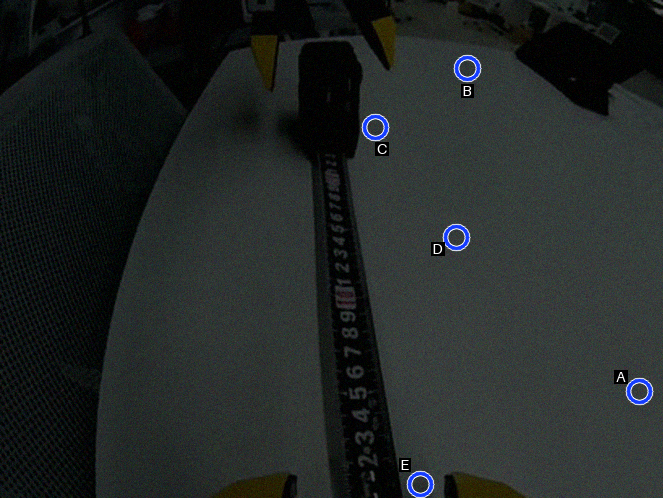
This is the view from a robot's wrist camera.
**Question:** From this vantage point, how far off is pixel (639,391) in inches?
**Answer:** 5.1

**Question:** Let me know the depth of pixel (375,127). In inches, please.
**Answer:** 11.3

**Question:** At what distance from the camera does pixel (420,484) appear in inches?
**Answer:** 4.7

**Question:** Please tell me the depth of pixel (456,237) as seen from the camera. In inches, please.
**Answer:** 8.1

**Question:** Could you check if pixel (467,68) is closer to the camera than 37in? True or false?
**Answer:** true

